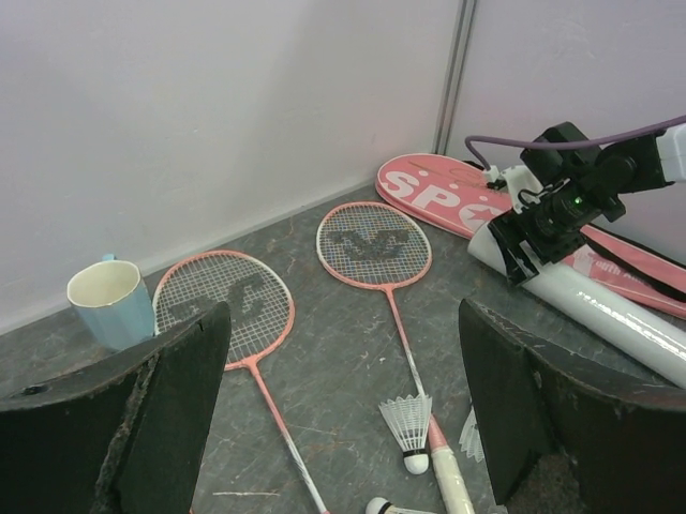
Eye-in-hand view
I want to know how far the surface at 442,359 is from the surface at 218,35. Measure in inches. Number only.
21.4
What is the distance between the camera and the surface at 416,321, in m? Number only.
0.624
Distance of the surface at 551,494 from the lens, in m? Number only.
0.087
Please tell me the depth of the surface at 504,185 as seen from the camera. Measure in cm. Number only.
61.7
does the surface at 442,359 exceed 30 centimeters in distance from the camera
yes
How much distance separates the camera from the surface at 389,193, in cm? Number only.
83.2
